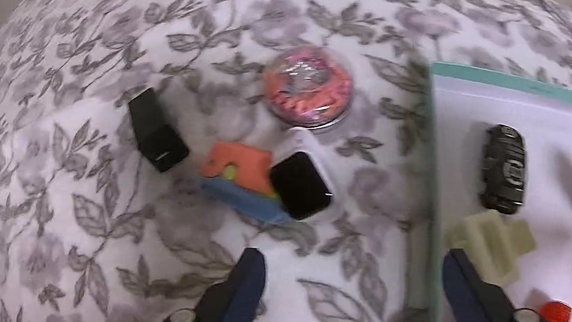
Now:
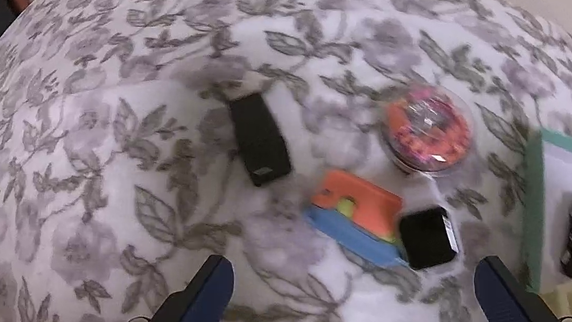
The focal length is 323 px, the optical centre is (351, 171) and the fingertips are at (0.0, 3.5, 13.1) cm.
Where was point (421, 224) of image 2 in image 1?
[288, 173]
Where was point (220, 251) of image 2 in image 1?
[139, 234]
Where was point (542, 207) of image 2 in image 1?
[438, 138]
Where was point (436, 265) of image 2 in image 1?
[318, 211]
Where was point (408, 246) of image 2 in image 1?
[283, 196]
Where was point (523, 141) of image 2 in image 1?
[420, 80]
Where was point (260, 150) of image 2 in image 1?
[155, 138]
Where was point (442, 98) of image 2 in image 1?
[319, 55]
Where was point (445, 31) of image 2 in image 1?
out of view
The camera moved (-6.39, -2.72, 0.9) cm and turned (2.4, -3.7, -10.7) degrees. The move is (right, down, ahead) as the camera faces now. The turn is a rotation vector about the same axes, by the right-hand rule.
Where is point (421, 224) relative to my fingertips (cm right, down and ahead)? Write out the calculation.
Same point in image 1: (288, 173)
Lens distortion: small
Without the rotation = (288, 173) rotated by (-2.4, 3.7, 10.7) degrees = (309, 177)
Disparity in x = 309 - 421 = -112 px
Pixels from centre = 309 - 351 = -42 px
Depth = (focal length * move right - pixels from centre * move ahead) / disparity = (323 * (-6.39) - (-42) * 0.9) / (-112) = (-2063.97 - (-37.8)) / (-112) = -2026.17 / (-112) = 18.1 cm
Right of the camera = (x - centre x) * depth / focal length = (421 - 351) * 18.1 / 323 = 3.9 cm
Down from the camera = (y - centre y) * depth / focal length = (224 - 171) * 18.1 / 323 = 3.0 cm
From the fingertips = (right, down, depth) - fingertips = (3.9, 3.0, 18.1) - (0.0, 3.5, 13.1) = (3.9, -0.5, 5.0) cm
Would the fingertips close on that exact spot? no
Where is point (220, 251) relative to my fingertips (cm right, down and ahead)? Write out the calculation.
Same point in image 1: (139, 234)
Lens distortion: too large to triangulate
Estimated depth ≈ 19.9 cm
Right of the camera ≈ -8.8 cm
Down from the camera ≈ 5.3 cm
From the fingertips = (right, down, depth) - fingertips = (-8.8, 5.3, 19.9) - (0.0, 3.5, 13.1) = (-8.8, 1.8, 6.8) cm
Would the fingertips close on that exact spot? no
